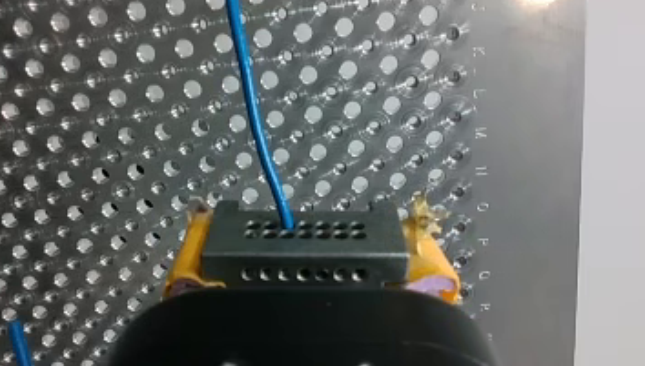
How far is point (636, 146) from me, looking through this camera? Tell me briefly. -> The camera's distance to point (636, 146) comes out to 28.8 cm.
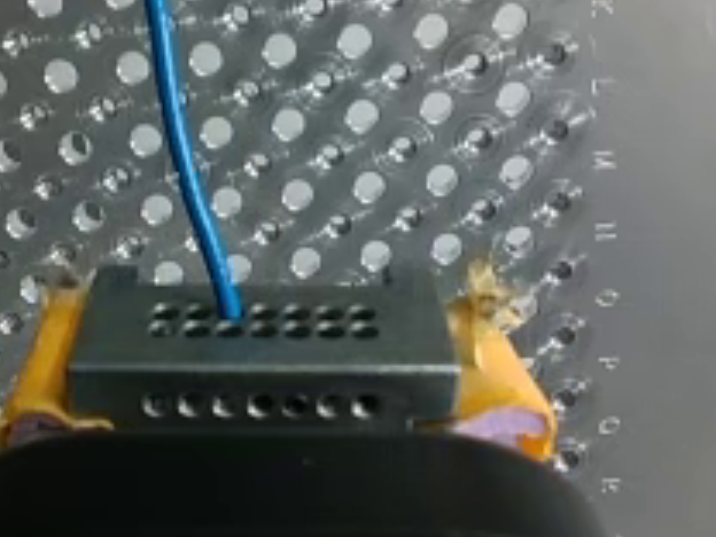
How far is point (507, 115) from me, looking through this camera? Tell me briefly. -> The camera's distance to point (507, 115) comes out to 28.0 cm.
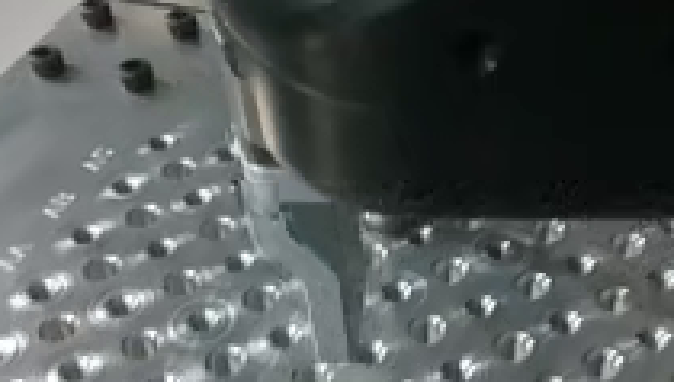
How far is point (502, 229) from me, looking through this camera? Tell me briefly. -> The camera's distance to point (502, 229) comes out to 24.1 cm.
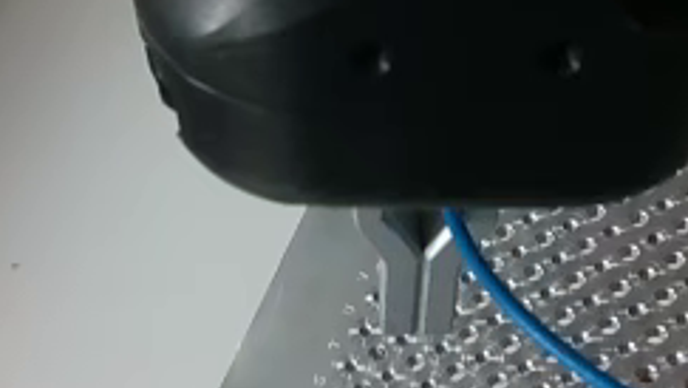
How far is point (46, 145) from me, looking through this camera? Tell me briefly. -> The camera's distance to point (46, 145) comes out to 167.4 cm.
